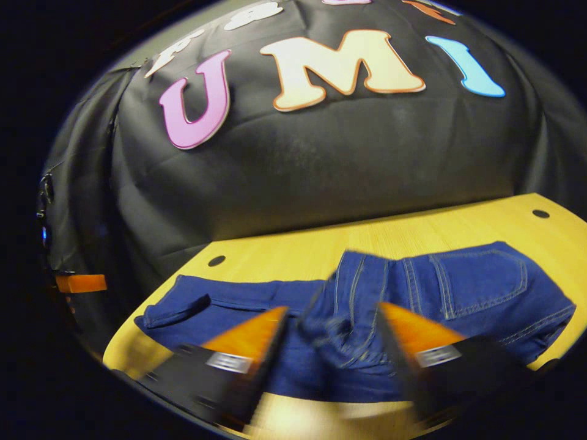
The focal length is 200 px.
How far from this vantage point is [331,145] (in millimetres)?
410

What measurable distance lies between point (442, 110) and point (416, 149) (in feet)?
0.474

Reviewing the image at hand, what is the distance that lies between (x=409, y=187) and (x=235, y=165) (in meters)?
0.447

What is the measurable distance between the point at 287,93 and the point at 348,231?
41.9 centimetres

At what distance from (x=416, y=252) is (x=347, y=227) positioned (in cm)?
21.6

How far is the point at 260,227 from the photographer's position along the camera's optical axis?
1.881 feet

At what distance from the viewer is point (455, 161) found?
0.337 metres

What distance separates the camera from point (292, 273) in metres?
0.372

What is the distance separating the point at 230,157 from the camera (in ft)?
1.575

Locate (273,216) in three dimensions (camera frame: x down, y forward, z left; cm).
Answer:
(-1.2, 54.3, 5.7)

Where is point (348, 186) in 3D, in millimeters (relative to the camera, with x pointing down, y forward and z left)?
(-92, 449, -130)

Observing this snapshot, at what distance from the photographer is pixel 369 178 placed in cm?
42.5

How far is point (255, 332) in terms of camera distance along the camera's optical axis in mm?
103

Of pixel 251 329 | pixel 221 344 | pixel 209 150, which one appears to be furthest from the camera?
pixel 209 150

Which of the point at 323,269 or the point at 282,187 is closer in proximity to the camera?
the point at 323,269

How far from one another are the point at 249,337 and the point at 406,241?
1.228ft

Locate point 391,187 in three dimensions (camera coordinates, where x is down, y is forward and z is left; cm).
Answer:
(-9.1, 42.0, -23.2)

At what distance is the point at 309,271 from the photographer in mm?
363

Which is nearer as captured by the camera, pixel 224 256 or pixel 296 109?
pixel 296 109

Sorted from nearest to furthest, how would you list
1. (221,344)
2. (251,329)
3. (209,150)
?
1. (221,344)
2. (251,329)
3. (209,150)

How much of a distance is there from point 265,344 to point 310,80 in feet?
1.708

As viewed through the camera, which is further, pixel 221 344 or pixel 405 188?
pixel 405 188

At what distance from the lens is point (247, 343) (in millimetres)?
89
